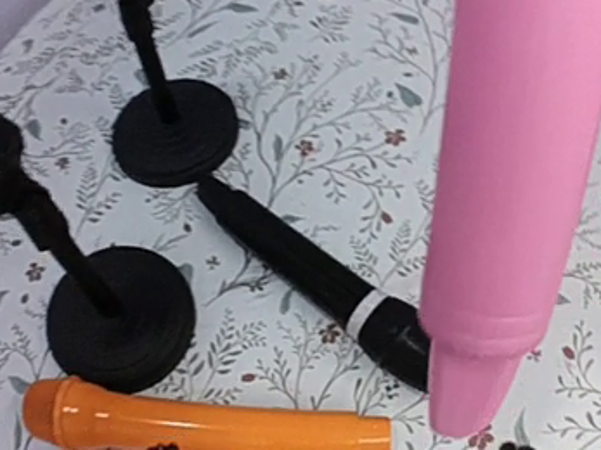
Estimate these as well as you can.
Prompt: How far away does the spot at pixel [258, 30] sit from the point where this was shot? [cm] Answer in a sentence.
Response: The depth of the spot at pixel [258, 30] is 56.5 cm.

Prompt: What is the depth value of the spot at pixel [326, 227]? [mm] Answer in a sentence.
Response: The camera sees the spot at pixel [326, 227] at a depth of 443 mm.

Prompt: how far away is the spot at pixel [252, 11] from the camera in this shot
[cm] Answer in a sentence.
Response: In camera coordinates, the spot at pixel [252, 11] has a depth of 58.3 cm.

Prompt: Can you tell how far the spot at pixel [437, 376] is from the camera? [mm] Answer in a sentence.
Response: From the lens, the spot at pixel [437, 376] is about 140 mm away.

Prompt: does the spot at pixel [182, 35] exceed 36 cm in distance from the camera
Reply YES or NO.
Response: YES

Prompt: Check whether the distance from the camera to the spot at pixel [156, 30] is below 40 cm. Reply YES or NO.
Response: NO

